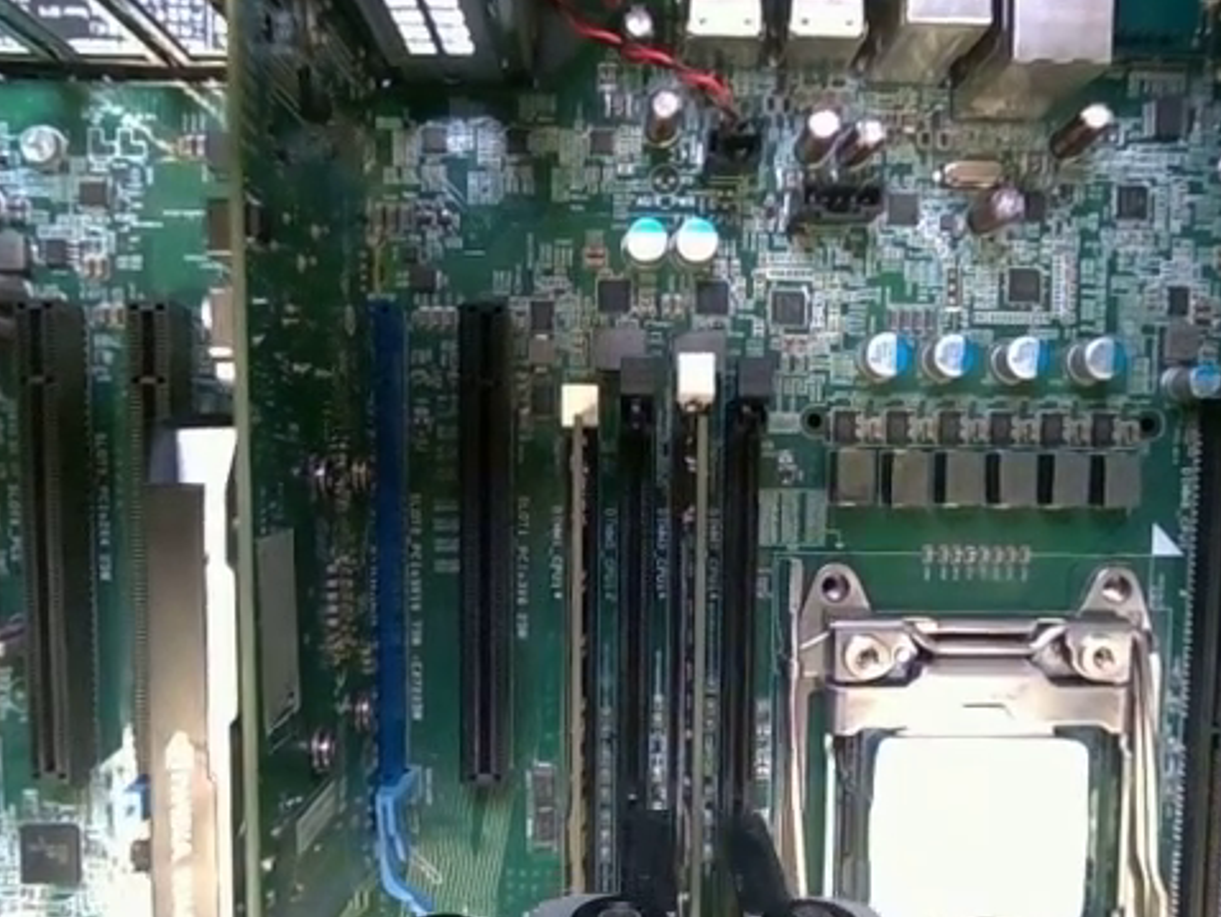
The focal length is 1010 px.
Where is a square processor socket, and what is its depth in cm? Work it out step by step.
Position in the image: (982, 793)
Edges: (828, 767), (1155, 770)
Span in pixels = √((1155 - 828)² + (770 - 767)²) = 327 px
Actual span ≈ 6.6 cm
Distance from the camera = focal length · actual span / span in pixels = 1010 · 6.6 / 327 = 20.4 cm
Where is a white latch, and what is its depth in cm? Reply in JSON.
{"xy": [698, 376], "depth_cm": 17.5}
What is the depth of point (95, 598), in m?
0.194
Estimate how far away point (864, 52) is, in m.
0.184
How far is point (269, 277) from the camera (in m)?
0.129
